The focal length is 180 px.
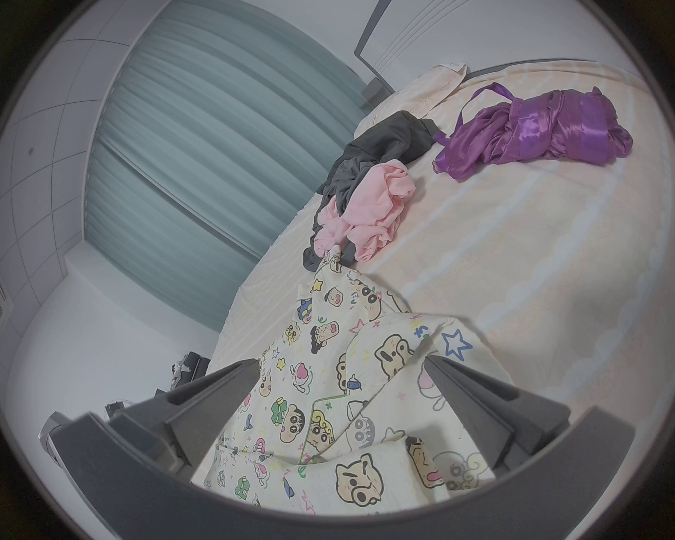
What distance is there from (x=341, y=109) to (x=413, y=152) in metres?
1.298

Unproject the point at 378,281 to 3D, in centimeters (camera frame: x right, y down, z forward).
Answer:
(5.8, 1.6, 25.0)

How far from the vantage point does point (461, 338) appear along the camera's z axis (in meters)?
0.119

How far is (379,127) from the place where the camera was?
314mm

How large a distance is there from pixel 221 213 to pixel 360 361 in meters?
1.754

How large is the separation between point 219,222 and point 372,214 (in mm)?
1688

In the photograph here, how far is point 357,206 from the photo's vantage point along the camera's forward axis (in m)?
0.290

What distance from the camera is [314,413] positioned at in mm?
180

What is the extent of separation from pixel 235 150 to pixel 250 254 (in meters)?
0.960

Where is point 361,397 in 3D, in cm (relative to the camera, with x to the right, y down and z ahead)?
(2.5, 12.9, 16.1)

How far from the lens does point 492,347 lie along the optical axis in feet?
0.346

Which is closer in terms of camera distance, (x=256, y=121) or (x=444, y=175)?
(x=444, y=175)

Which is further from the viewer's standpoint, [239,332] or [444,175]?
[239,332]

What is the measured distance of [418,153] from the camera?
34.7 cm

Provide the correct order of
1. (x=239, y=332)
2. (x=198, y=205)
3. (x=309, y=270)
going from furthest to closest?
(x=198, y=205)
(x=239, y=332)
(x=309, y=270)

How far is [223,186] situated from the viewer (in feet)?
4.301

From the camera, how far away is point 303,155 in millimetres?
1284

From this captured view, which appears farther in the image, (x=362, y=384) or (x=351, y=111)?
(x=351, y=111)

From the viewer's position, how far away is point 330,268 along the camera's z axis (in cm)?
31.1

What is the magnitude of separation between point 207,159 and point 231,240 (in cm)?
77.1

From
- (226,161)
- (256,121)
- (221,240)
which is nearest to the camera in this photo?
(256,121)

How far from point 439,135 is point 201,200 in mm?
1787

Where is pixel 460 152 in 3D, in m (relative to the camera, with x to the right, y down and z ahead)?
(0.176, -0.167, 0.201)
